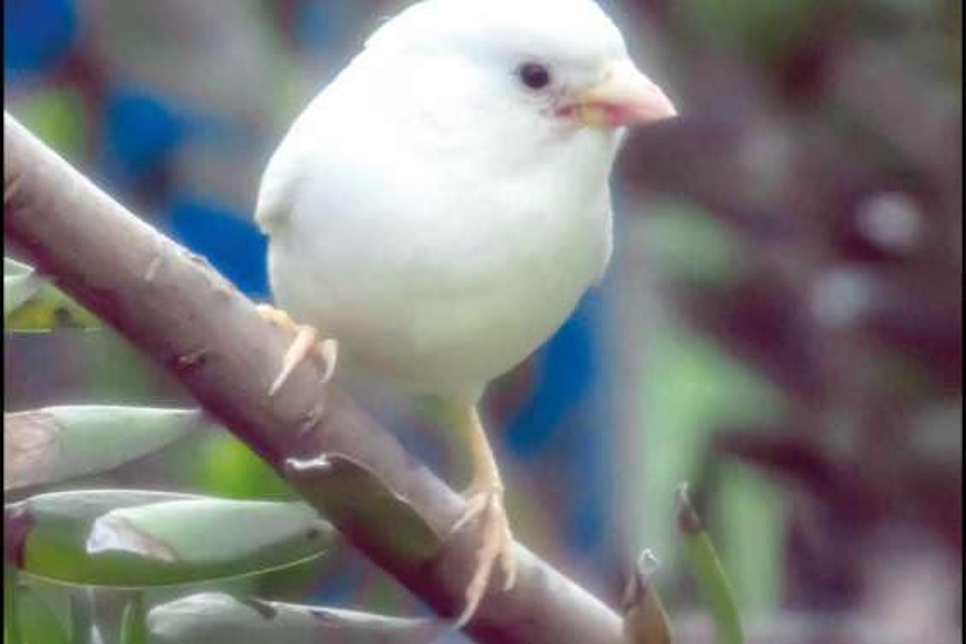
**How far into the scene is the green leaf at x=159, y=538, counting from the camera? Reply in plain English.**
The green leaf at x=159, y=538 appears at a camera distance of 43.9cm.

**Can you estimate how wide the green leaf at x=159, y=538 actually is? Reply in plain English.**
A gripper closing on the green leaf at x=159, y=538 needs an opening of about 1.3cm.

